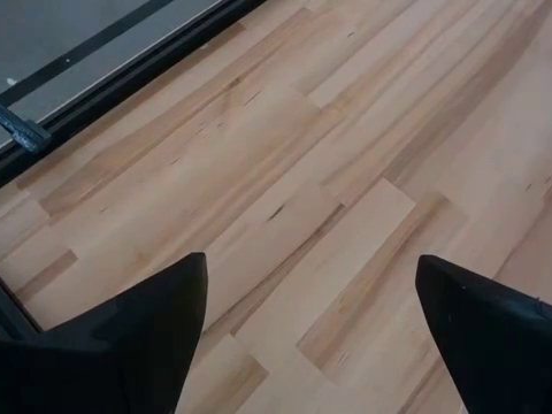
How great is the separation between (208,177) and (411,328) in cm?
23.1

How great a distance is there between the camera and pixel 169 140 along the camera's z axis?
1.256 feet

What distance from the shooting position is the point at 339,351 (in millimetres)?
308

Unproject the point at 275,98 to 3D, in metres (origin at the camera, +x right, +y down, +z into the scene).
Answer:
(0.000, -0.118, 0.406)

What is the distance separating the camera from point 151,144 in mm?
380

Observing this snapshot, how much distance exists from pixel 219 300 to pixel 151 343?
260 millimetres

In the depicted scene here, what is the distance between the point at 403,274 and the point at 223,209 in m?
0.176

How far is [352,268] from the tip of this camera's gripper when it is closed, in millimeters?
235

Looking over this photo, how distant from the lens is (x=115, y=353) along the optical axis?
0.058 m

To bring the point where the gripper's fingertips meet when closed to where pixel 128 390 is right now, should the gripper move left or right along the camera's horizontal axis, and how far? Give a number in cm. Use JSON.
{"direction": "left", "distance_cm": 3.8}

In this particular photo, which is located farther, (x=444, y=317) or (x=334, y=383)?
(x=334, y=383)

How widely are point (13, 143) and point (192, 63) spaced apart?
197mm

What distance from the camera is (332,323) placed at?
31.6 cm

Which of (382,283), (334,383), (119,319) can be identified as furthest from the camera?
(382,283)

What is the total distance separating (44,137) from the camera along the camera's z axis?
1.149 feet

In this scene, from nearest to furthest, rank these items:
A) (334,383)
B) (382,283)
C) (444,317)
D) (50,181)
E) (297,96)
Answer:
(444,317) → (334,383) → (382,283) → (50,181) → (297,96)

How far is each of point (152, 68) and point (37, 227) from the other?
7.82 inches

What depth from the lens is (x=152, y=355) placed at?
0.070m

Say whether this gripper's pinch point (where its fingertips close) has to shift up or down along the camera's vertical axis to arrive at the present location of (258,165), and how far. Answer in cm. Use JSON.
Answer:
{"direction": "up", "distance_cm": 6.2}

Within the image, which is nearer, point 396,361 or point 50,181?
point 396,361

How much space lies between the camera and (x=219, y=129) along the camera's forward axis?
0.389 meters

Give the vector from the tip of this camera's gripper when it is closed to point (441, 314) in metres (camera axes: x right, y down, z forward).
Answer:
(0.029, 0.007, -0.016)

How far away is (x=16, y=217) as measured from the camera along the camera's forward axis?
348mm

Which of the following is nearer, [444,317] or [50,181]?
[444,317]

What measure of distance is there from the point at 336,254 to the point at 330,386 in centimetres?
11.1

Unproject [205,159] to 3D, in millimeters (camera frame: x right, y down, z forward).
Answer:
(-71, -48, 375)

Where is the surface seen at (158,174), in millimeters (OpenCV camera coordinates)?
(-115, -32, 368)
